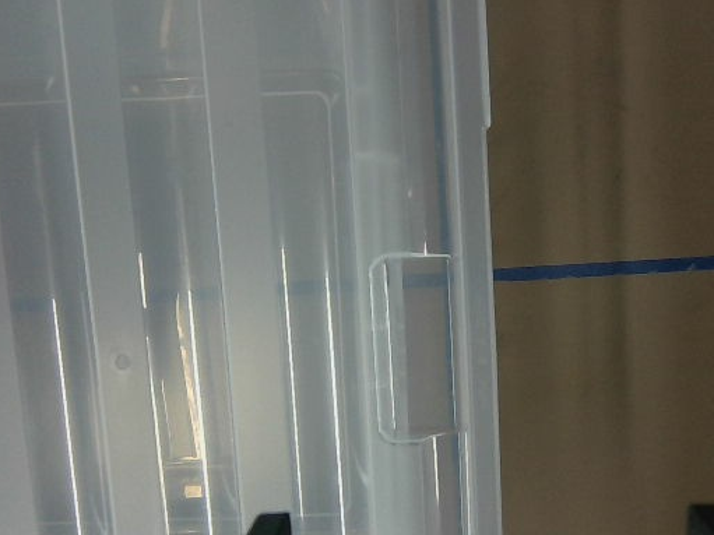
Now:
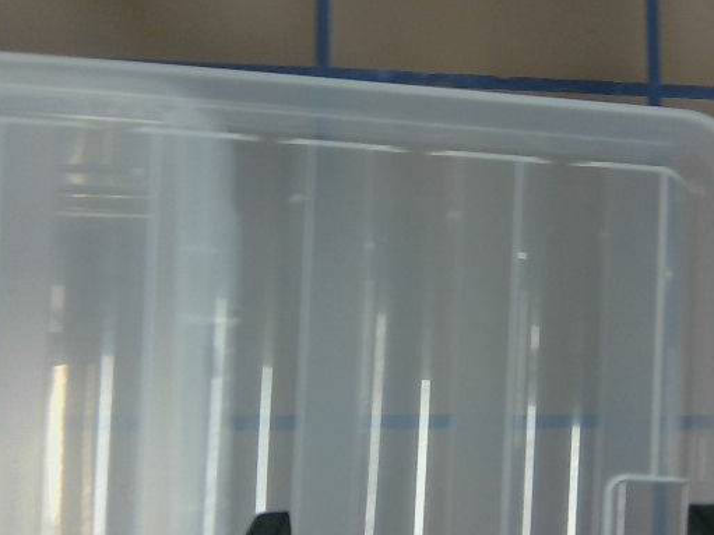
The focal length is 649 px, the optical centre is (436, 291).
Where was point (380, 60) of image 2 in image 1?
out of view
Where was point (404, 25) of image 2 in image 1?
out of view
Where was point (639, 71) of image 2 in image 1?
out of view
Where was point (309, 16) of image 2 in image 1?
out of view
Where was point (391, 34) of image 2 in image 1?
out of view
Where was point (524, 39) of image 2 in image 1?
out of view
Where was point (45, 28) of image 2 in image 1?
out of view
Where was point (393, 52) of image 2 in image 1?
out of view
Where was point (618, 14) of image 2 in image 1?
out of view
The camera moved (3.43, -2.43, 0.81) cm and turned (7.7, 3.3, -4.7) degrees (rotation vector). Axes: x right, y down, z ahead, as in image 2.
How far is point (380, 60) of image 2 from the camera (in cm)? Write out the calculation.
In image 1: out of view, so can't triangulate
Depth by eye ≈ 44.9 cm
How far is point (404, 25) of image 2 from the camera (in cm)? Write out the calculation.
In image 1: out of view, so can't triangulate
Depth by eye ≈ 45.2 cm
